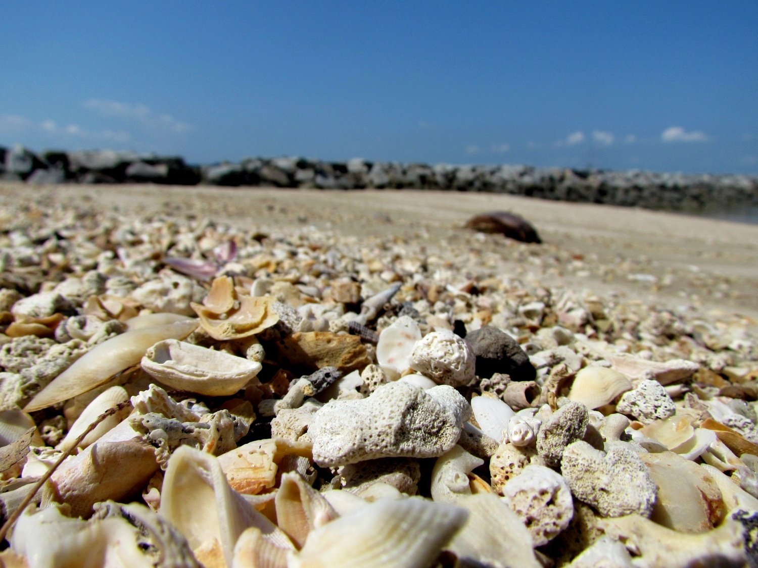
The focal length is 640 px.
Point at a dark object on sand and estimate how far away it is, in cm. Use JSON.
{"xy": [505, 225], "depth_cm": 59.3}
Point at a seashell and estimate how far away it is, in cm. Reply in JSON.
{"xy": [105, 362], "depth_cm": 16.5}
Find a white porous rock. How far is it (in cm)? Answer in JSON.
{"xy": [383, 426], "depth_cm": 13.5}
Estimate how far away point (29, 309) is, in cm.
21.2
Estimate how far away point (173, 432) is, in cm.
14.3
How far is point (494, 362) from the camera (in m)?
0.188
